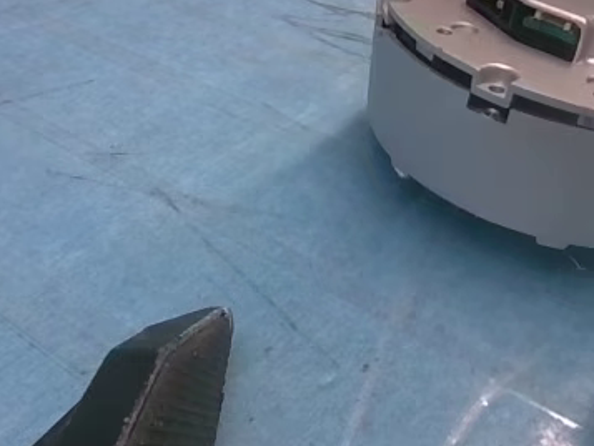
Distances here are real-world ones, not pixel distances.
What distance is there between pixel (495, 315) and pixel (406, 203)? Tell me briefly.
Taking depth into account, pixel (495, 315) and pixel (406, 203) are 3.5cm apart.
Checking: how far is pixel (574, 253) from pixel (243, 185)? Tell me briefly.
A string stretched from pixel (574, 253) to pixel (243, 185) would measure 7.2cm.
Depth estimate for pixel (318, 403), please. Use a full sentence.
From where the picture was taken, pixel (318, 403) is about 10.3cm away.
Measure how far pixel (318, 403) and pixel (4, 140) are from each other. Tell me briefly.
Pixel (4, 140) lies at a distance from pixel (318, 403) of about 9.9cm.
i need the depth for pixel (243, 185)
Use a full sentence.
From the look of it, pixel (243, 185) is 14.6cm from the camera.
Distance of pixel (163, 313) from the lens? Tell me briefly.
Pixel (163, 313) sits 11.6cm from the camera.
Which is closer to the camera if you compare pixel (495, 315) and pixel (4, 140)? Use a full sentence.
From the camera's viewpoint, the closer of pixel (495, 315) and pixel (4, 140) is pixel (495, 315).
